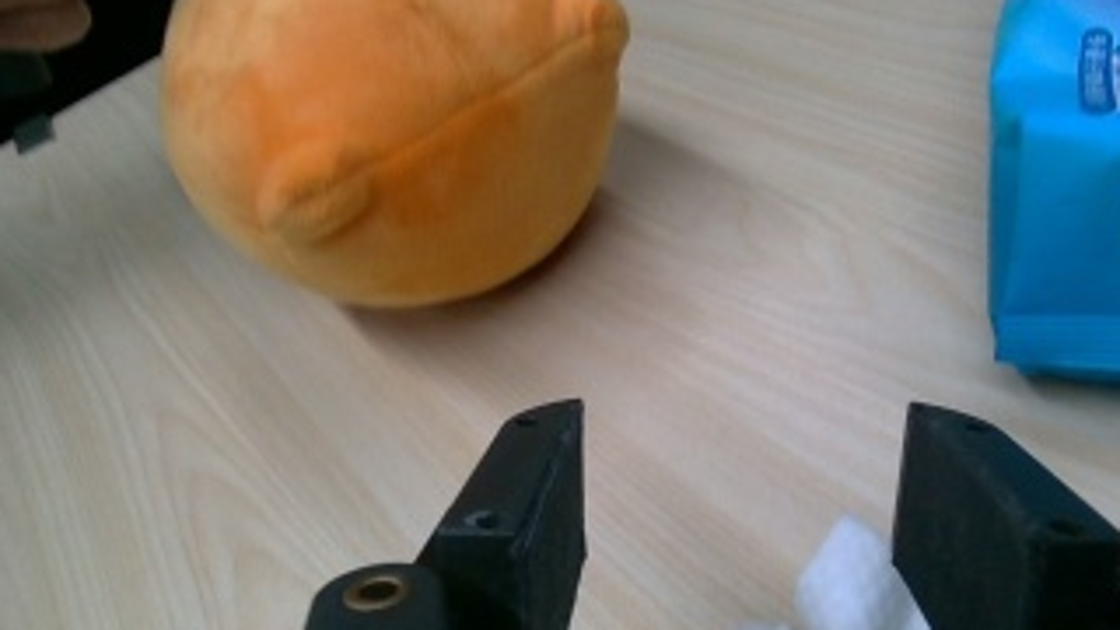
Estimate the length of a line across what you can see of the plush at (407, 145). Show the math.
Real span ≈ 11.8 cm
Endpoints: (166, 145), (607, 145)
Apparent span = 607 - 166 = 441 px
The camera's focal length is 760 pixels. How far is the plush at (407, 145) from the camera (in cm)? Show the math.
Depth = focal length · real span / apparent span = 760 · 11.8 / 441 = 20.3 cm
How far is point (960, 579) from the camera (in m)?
0.08
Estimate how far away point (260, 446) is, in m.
0.24
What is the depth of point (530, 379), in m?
0.22
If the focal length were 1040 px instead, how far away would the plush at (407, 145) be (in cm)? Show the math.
Depth = focal length · real span / apparent span = 1040 · 11.8 / 441 = 27.8 cm
